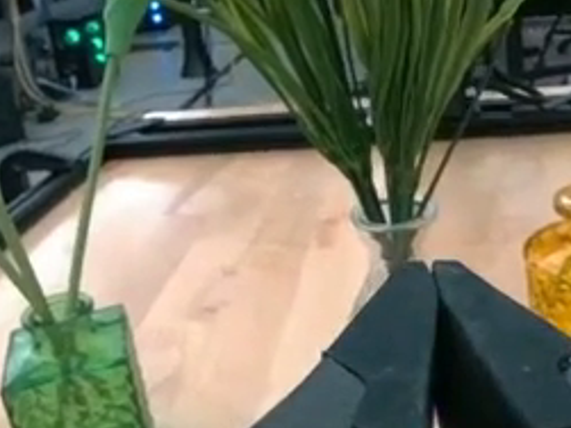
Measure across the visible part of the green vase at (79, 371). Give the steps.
True span: about 5.2 cm
Opposite edges: (5, 371), (137, 371)
Span in the image = 137 - 5 = 132 px
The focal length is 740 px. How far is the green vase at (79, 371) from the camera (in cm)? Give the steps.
Depth = focal length * true span / span in the image = 740 * 5.2 / 132 = 29.2 cm
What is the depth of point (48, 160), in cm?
71.4
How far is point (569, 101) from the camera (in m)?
0.748
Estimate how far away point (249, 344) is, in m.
0.434
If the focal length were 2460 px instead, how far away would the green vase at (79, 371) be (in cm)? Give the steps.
Depth = focal length * true span / span in the image = 2460 * 5.2 / 132 = 96.9 cm
